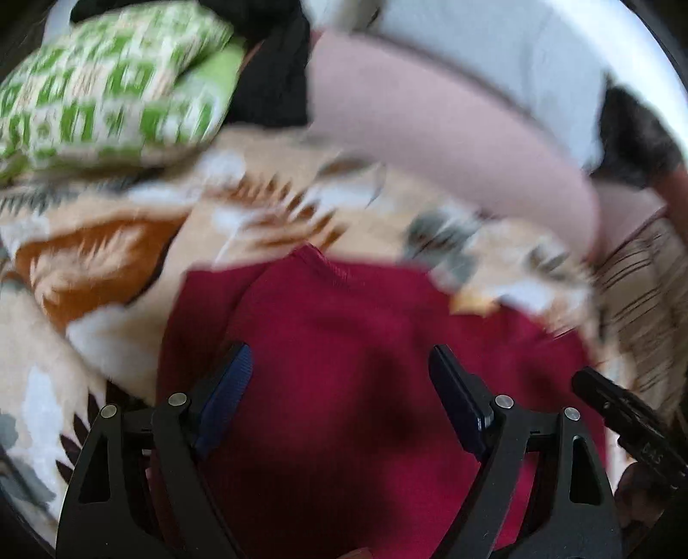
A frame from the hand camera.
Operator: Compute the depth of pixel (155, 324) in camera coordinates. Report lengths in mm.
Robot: 125 millimeters
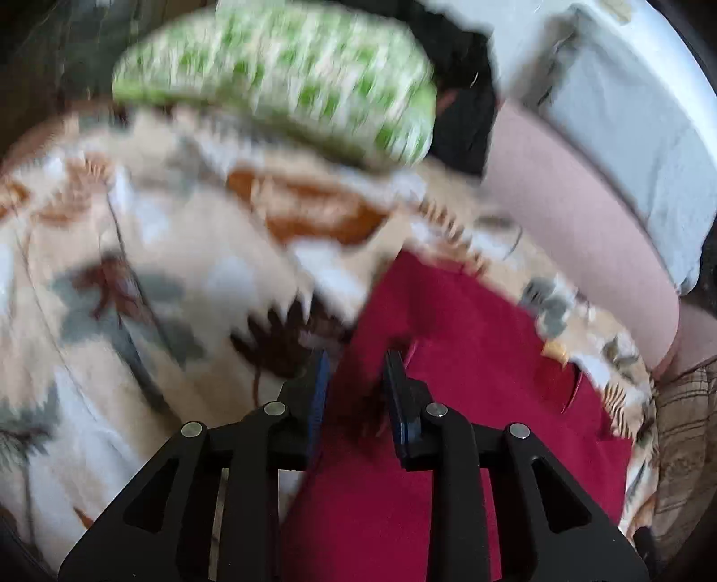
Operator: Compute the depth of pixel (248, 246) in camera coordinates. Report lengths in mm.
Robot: 196 millimeters
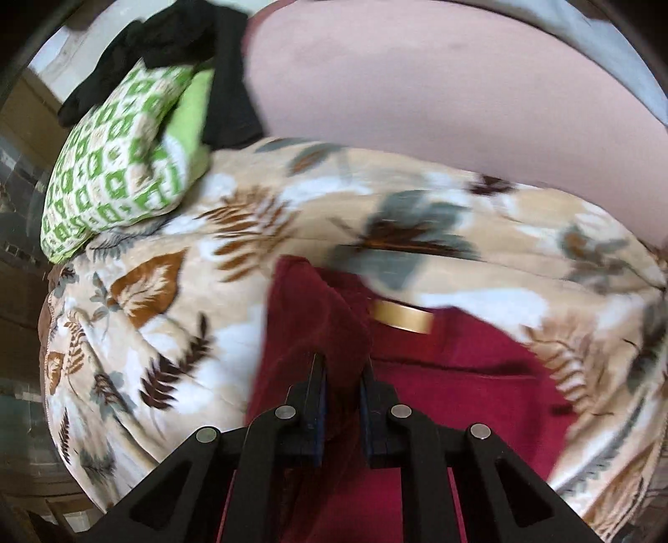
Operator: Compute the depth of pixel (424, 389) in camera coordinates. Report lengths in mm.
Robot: 183 millimeters
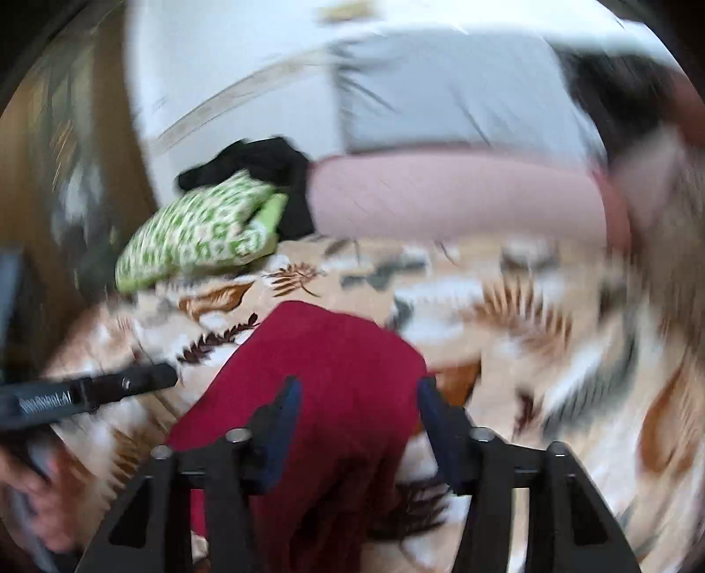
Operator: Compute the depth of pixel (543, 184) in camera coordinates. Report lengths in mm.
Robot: 376 millimeters
